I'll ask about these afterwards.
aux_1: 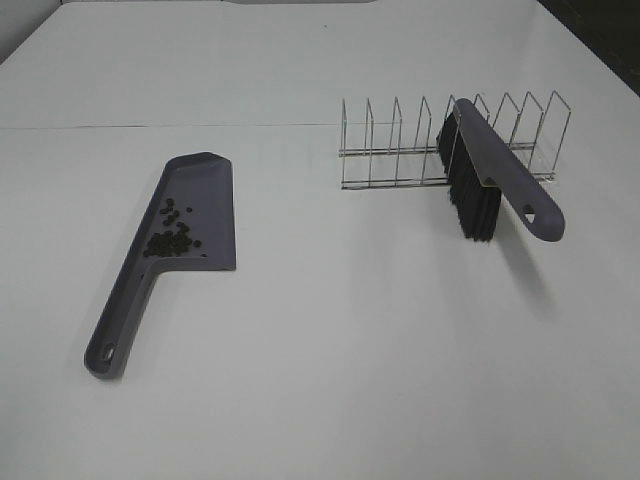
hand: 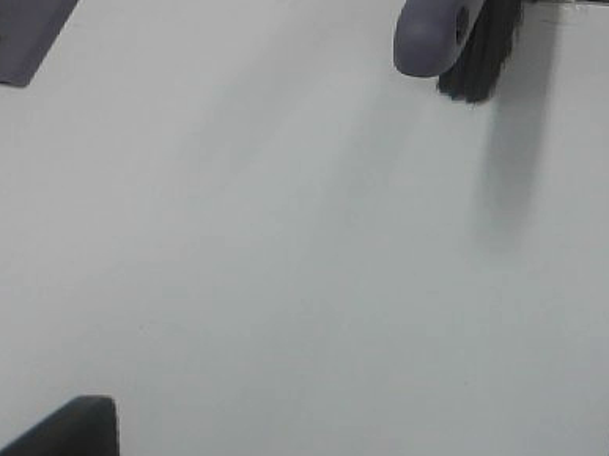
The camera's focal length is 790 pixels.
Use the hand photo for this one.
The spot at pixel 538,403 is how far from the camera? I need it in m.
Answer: 0.354
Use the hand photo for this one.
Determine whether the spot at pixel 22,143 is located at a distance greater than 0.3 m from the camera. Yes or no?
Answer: yes
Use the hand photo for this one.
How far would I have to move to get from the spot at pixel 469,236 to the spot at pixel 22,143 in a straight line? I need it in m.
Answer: 0.286
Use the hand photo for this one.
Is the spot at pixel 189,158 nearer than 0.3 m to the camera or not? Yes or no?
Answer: no
